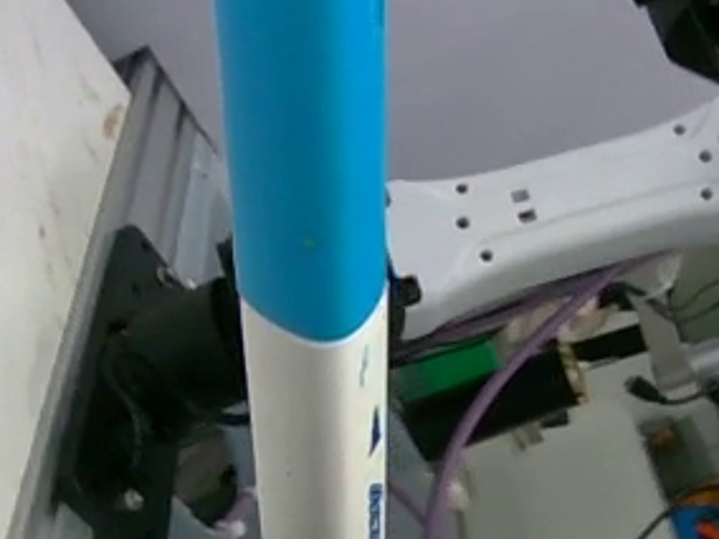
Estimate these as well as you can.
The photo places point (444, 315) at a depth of 45.6 centimeters.
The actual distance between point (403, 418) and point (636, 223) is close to 57.3 centimeters.
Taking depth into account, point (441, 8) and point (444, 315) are 32.6 centimeters apart.
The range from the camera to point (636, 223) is 45.5 centimeters.
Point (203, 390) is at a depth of 47.2 centimeters.
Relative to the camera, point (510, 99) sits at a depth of 75.8 centimeters.
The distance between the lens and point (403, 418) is 99.4 centimeters.
